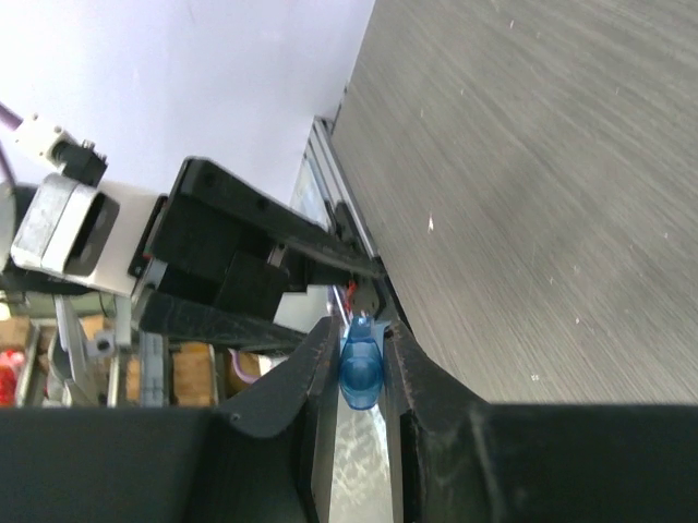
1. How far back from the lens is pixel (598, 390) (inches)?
Around 11.2 in.
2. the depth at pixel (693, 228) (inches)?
Roughly 9.3 in.
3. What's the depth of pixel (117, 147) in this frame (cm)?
It's roughly 76.2 cm from the lens.
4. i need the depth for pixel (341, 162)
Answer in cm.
Roughly 70.3 cm from the viewpoint.
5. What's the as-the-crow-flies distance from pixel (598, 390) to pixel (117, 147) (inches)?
I get 29.7 in.
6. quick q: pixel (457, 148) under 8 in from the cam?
no
